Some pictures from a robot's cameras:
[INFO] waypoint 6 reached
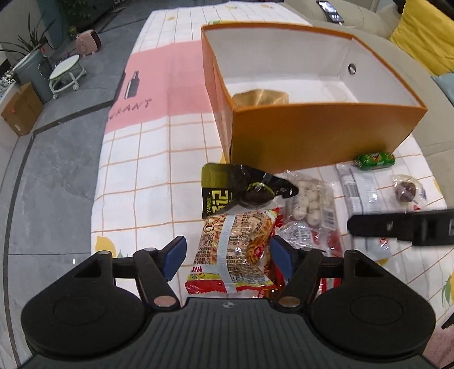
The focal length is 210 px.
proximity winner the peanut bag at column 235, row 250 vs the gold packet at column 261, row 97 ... peanut bag
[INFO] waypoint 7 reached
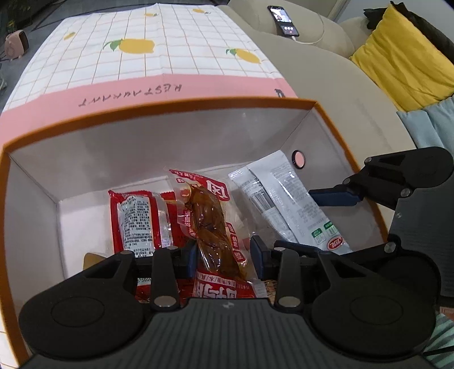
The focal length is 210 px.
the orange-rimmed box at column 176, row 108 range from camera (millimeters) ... 144
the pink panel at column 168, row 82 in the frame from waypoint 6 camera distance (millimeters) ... 344
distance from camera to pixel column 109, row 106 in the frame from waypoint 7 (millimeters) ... 258
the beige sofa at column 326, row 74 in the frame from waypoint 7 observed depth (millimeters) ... 496
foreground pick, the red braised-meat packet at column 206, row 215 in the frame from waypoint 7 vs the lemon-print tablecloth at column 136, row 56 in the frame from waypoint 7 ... red braised-meat packet
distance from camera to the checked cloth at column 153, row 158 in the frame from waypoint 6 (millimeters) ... 268
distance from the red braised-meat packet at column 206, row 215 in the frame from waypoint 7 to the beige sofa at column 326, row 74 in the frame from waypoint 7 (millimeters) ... 571
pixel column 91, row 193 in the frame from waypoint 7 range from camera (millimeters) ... 199
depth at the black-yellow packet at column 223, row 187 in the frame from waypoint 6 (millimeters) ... 194
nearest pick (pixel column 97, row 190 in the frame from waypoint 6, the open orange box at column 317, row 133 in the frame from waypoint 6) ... open orange box at column 317, row 133 in the frame from waypoint 6
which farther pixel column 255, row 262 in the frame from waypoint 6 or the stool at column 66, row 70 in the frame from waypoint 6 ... stool at column 66, row 70 in the frame from waypoint 6
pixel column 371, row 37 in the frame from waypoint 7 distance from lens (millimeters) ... 576
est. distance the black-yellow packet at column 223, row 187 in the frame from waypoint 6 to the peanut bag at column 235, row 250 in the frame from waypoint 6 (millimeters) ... 60
